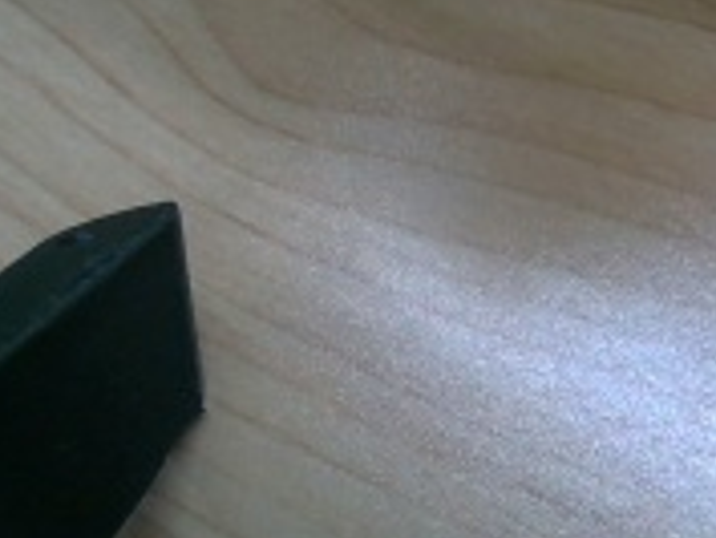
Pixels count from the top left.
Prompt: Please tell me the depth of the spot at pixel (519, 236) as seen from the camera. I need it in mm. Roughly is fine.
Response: Approximately 106 millimeters.

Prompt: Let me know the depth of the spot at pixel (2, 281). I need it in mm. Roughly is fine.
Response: Approximately 79 millimeters.

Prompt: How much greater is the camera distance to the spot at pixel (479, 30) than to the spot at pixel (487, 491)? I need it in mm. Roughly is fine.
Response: Approximately 20 millimeters.

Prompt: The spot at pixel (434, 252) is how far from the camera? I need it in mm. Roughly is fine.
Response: Approximately 107 millimeters.

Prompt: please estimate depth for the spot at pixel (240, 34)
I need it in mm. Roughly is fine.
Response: Approximately 124 millimeters.

